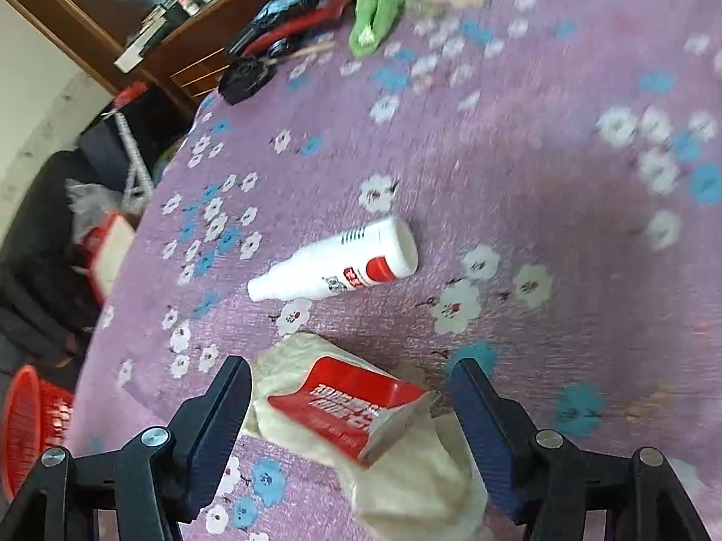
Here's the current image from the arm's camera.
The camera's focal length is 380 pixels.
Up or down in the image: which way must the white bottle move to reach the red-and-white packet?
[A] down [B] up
A
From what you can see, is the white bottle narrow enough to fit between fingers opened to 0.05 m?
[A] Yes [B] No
A
